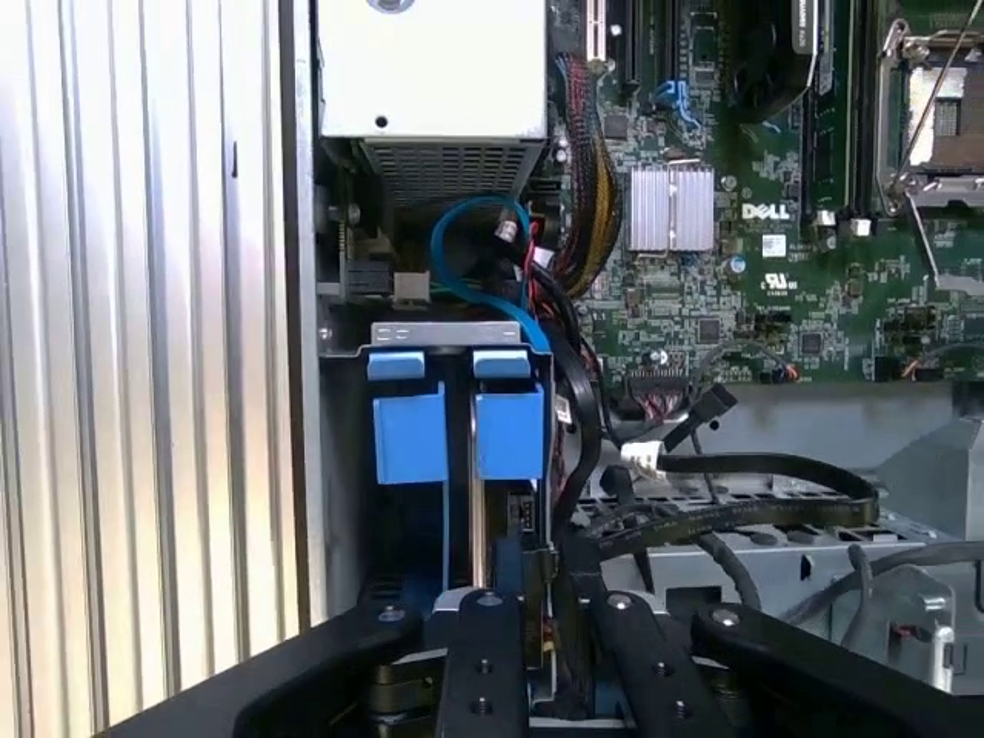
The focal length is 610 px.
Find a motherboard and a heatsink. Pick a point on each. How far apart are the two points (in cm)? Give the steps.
Motherboard: pixel (777, 246), depth ≈ 32.2 cm
Heatsink: pixel (671, 203), depth ≈ 31.1 cm
Gap across the image ≈ 6.3 cm
Depth gap = 32.2 − 31.1 = 1.1 cm
Total distance = √(gap across the image² + depth gap²) = √(6.3² + 1.1²) = 6.4 cm
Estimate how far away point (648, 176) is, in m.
0.31
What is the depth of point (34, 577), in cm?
32.8
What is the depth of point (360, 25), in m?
0.16
